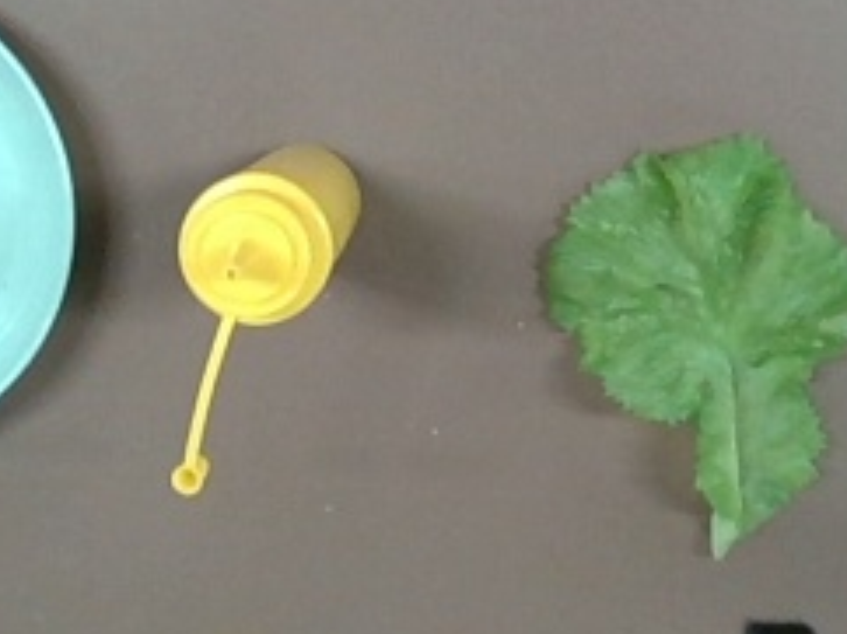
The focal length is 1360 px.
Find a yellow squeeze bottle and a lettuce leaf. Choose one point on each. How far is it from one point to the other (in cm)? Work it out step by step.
Yellow squeeze bottle: pixel (271, 225), depth: about 40.8 cm
Lettuce leaf: pixel (698, 285), depth: about 55.0 cm
Difference in the image plane: about 15.8 cm
Depth difference = 55.0 - 40.8 = 14.2 cm
Distance = sqrt(difference in the image plane^2 + depth difference^2) = sqrt(15.8^2 + 14.2^2) = 21.2 cm
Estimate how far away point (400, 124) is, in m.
0.555
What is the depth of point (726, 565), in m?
0.572
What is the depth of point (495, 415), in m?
0.567
